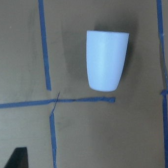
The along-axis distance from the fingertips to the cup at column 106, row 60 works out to 245 millimeters.
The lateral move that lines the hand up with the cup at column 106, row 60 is 33 millimeters to the right.
